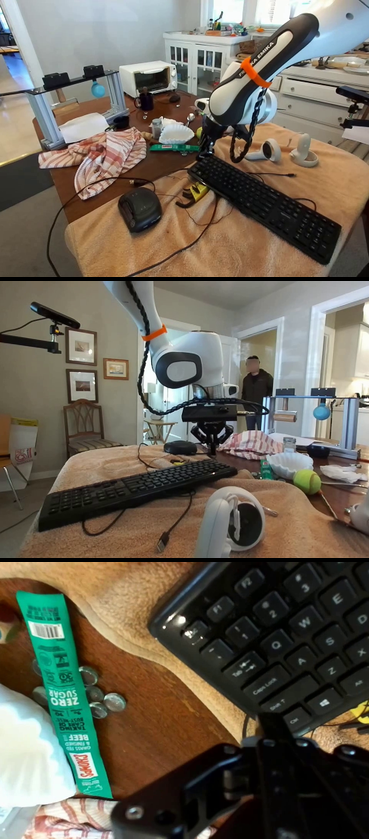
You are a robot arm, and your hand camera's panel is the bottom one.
Question: Tell me the distance from the viewpoint to the Shift key at (289, 693). Use millimeters. Answer in a sentence.
Answer: The Shift key at (289, 693) sits about 182 millimeters away.

Question: Is the green packet at (64, 697) more than 20 millimeters wide, edge to edge? Return a boolean.
Answer: true

Question: What distance separates the Ctrl key at (295, 718) from the camera, in millimeters? Answer in a sentence.
Answer: The depth is 197 millimeters.

